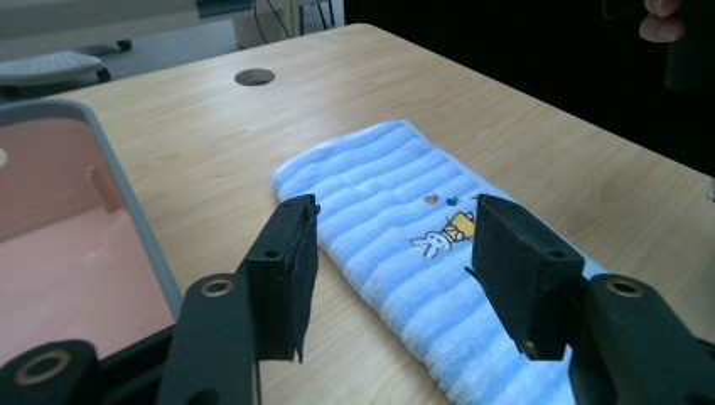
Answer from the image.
Q1. How big is the depth gap between the towel located at (x=403, y=245) and the spot at (x=488, y=240)?
(A) 0.068 m (B) 0.328 m (C) 0.149 m (D) 0.721 m
A1. C

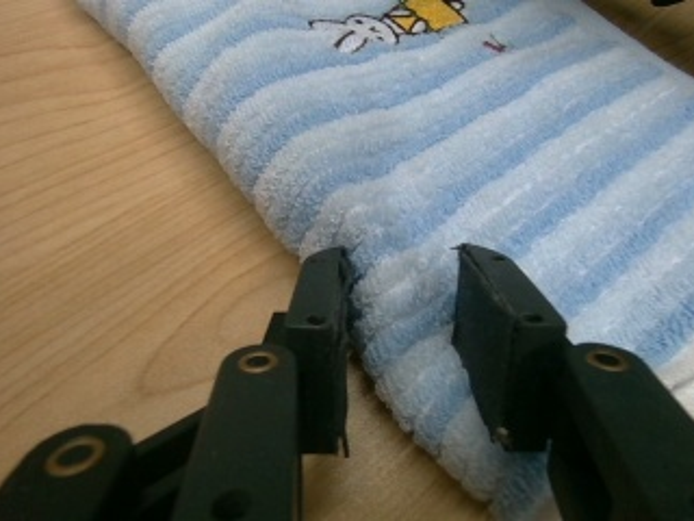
Q2. How big is the depth gap between the spot at (x=40, y=83) and the spot at (x=361, y=116)?
(A) 0.024 m (B) 0.002 m (C) 0.011 m (D) 0.005 m
A2. A

